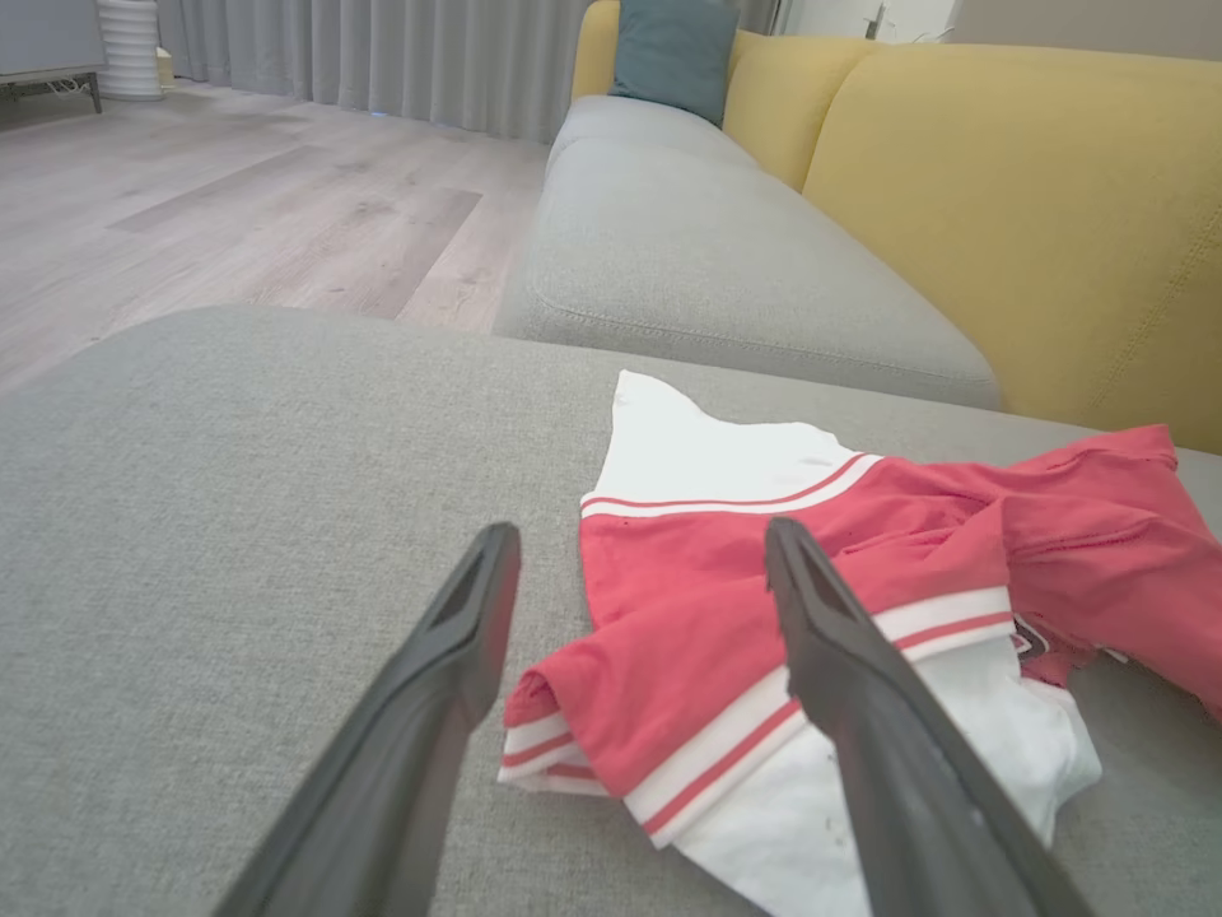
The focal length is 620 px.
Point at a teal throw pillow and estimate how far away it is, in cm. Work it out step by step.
Position in the image: (675, 33)
Edge pixels: (616, 48), (727, 65)
Size in pixels = sqrt((727 - 616)^2 + (65 - 48)^2) = 112 px
Actual size: about 43.1 cm
Distance = focal length * actual size / size in pixels = 620 * 43.1 / 112 = 238.6 cm
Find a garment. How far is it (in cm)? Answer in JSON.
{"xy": [1060, 543], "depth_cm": 22.4}
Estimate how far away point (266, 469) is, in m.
0.268
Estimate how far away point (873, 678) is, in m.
0.072
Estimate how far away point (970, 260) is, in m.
0.831
